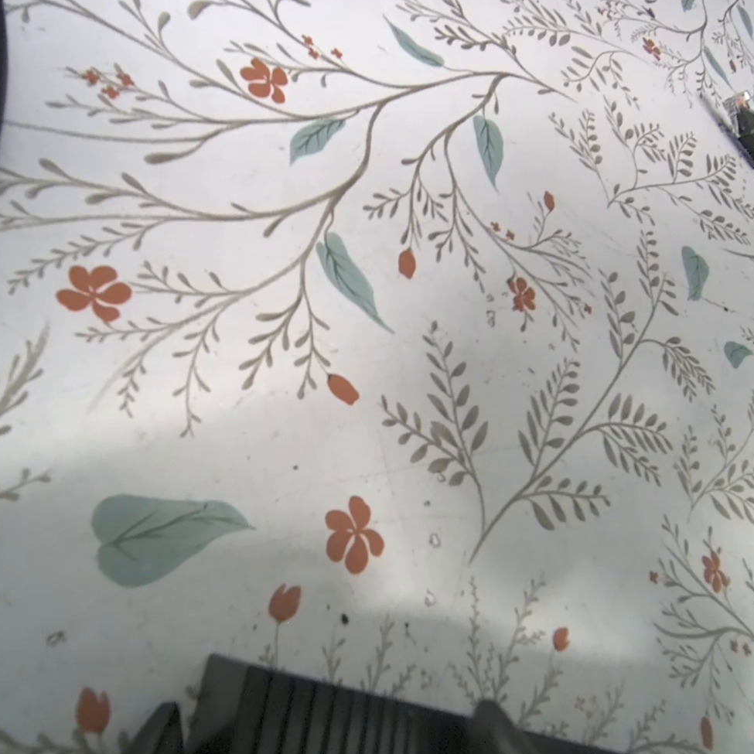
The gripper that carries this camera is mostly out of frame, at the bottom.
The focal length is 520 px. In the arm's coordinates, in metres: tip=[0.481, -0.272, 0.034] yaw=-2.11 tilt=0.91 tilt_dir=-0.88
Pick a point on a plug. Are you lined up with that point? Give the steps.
Plug: at (748, 124)
Where the gripper would land if lowered straight down: (321, 736)
Gap right in the image ≈ 0.262 m
Gap up in the image ≈ 0.267 m
Image right, in the arm's axes = (cos(yaw), sin(yaw)) = (cos(-2.11), sin(-2.11)) = (-0.513, -0.858)
Image up, in the arm's axes = (-sin(yaw), cos(yaw)) = (0.858, -0.513)
Move = gap right × image right + gap up × image up = 0.262 × (-0.513, -0.858) + 0.267 × (0.858, -0.513) = (0.095, -0.362) m
New position = tip + move = (0.481, -0.272) + (0.095, -0.362) = (0.576, -0.634) m
Length of the move = √(0.095² + (-0.362)²) = 0.374 m
Lined up (within 0.02 m)? 0.374 ≥ 0.02, so no
